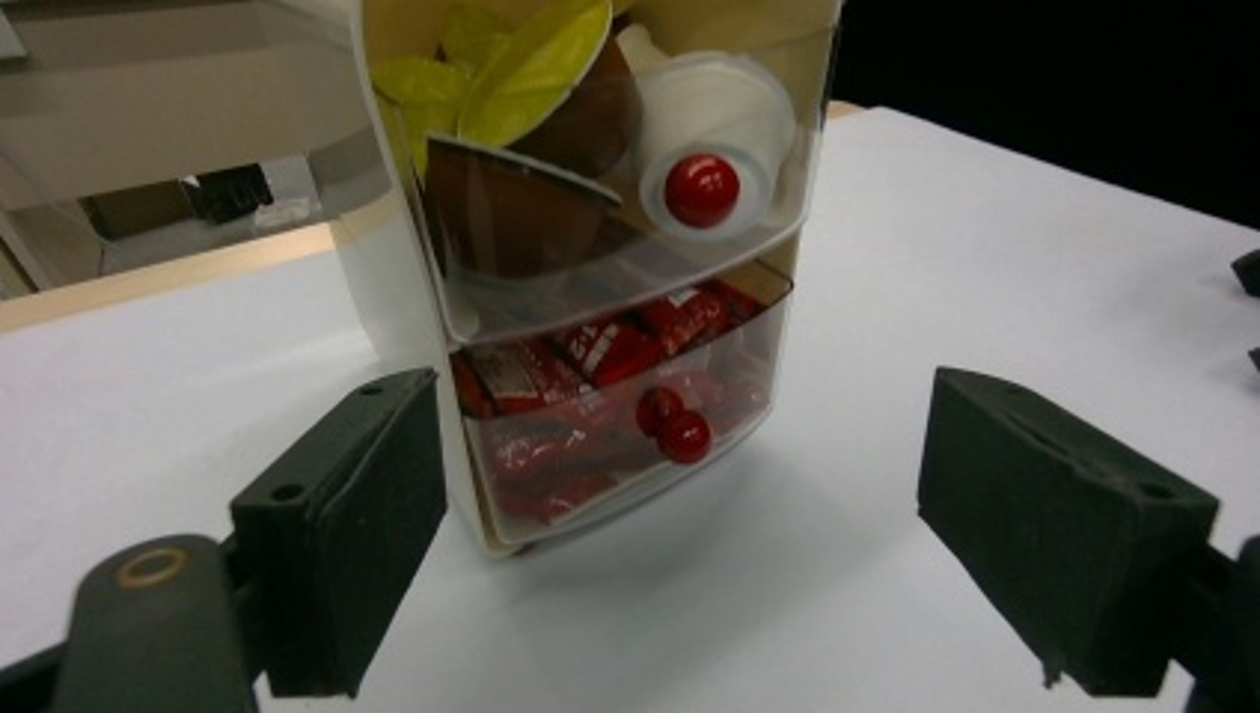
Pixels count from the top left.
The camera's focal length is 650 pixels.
A gripper closing on the red knob needs an opening of about 1.7 centimetres.
The red knob sits 14.3 centimetres from the camera.
